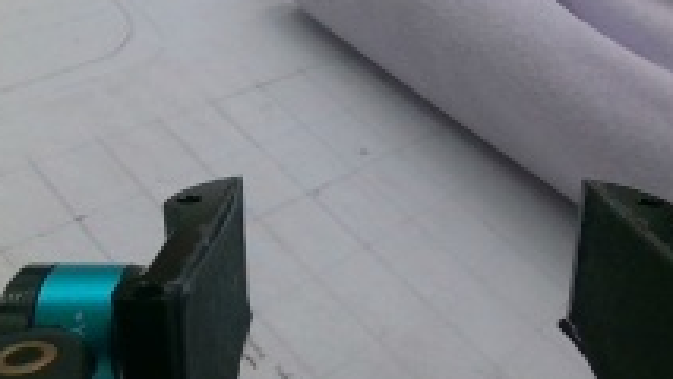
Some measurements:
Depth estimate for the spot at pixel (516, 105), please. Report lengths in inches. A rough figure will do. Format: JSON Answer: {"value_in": 8}
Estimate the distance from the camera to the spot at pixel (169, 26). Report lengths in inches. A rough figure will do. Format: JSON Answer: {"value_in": 10}
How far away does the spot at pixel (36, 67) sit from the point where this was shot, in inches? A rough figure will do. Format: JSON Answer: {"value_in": 8}
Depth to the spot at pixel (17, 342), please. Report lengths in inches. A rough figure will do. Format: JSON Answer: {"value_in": 3}
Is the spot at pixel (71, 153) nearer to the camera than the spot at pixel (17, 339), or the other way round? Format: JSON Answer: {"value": "spot at pixel (17, 339)"}
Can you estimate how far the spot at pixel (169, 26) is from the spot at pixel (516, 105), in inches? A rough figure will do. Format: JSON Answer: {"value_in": 5}
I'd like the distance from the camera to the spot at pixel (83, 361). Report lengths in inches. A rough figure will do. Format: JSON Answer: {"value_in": 3}
